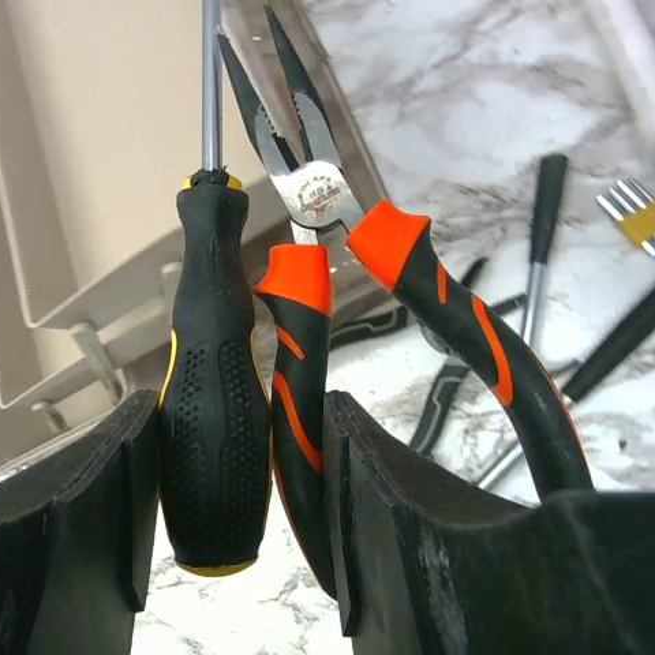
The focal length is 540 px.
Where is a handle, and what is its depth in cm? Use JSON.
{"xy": [213, 396], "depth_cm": 12.6}
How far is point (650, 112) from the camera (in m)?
0.342
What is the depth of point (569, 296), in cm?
37.5
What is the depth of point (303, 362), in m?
0.133
